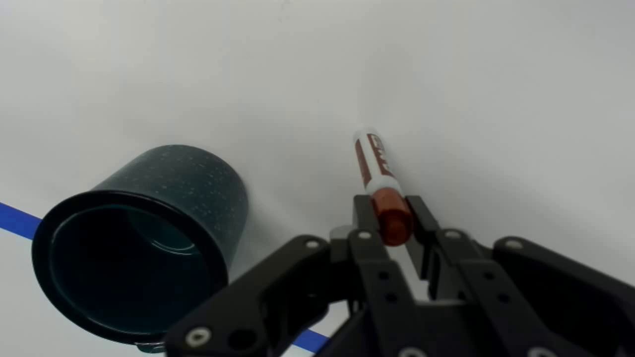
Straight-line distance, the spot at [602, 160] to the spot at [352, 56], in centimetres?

about 20.2 cm

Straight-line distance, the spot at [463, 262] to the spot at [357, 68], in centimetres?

about 17.0 cm

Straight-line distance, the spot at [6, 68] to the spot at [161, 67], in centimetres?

about 10.4 cm

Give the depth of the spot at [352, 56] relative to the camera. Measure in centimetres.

about 24.0 cm

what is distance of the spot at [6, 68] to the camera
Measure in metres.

about 0.243 m

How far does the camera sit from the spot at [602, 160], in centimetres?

about 27.0 cm

